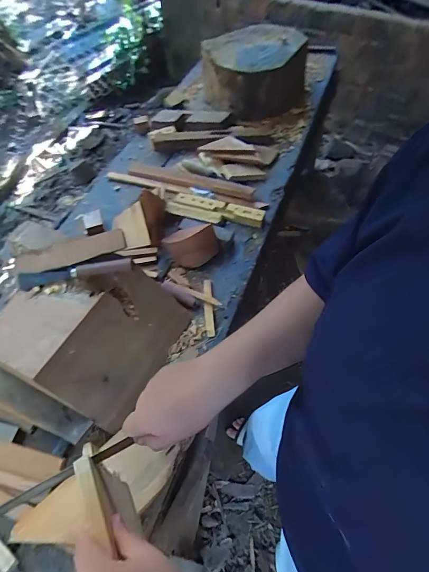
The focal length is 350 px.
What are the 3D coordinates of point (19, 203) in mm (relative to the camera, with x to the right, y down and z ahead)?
(-1124, -474, 2033)

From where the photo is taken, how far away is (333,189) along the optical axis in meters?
1.835

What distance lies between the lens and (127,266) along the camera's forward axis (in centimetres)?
74.7

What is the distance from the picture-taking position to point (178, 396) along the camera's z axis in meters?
0.368

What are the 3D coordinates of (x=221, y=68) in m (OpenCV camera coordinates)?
(0.024, -0.743, 1.207)

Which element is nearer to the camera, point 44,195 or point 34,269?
point 34,269

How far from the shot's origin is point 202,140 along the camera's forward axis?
4.063 ft

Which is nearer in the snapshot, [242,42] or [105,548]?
[105,548]

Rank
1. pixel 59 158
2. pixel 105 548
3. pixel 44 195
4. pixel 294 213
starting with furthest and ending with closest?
pixel 59 158 → pixel 44 195 → pixel 294 213 → pixel 105 548

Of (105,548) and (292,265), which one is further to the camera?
(292,265)

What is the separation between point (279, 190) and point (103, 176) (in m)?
0.619

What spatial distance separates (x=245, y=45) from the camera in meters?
1.201

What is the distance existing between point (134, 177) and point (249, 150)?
40.1cm

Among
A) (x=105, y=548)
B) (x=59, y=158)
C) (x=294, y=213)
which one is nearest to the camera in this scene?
(x=105, y=548)

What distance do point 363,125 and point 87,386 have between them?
180.8cm

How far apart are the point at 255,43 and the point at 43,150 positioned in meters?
1.669

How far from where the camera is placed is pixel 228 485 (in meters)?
1.185

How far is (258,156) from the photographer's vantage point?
1.182m

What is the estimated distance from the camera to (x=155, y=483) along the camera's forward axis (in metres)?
0.628

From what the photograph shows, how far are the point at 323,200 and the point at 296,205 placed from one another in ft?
0.713

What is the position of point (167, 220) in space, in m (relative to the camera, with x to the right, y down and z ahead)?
(-0.136, -0.192, 1.027)

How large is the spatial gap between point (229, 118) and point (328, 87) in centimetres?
43.6

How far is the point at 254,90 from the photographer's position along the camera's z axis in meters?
1.257
